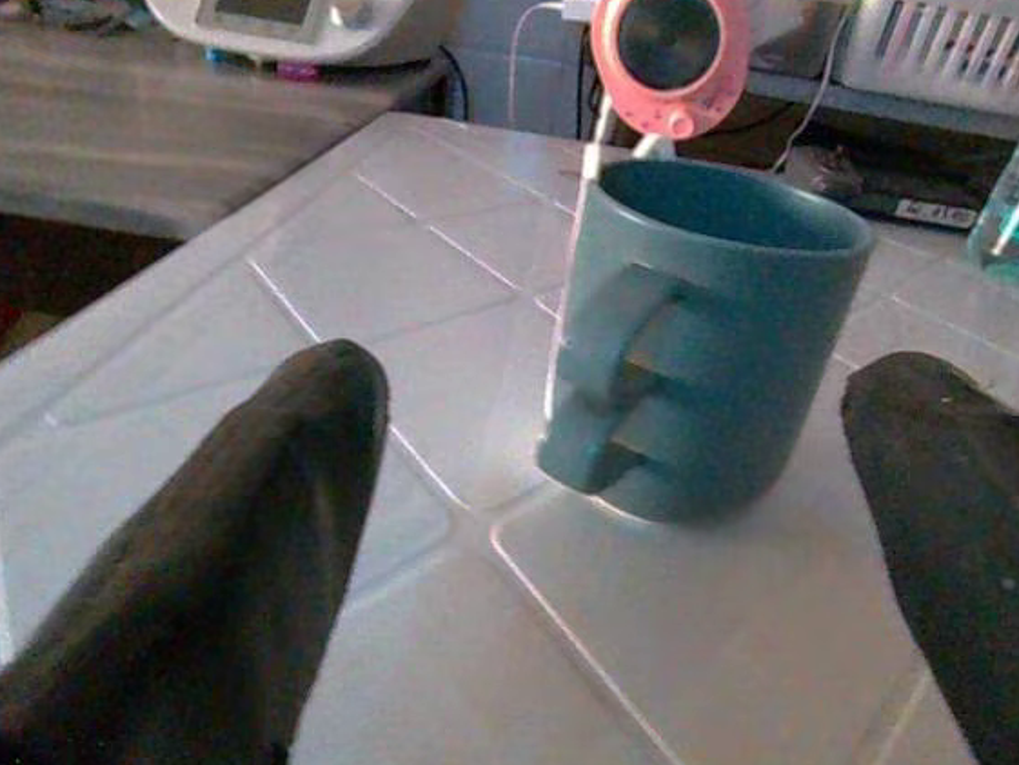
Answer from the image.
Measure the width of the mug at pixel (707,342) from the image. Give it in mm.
75 millimeters
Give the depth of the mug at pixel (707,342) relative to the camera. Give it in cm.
19 centimeters
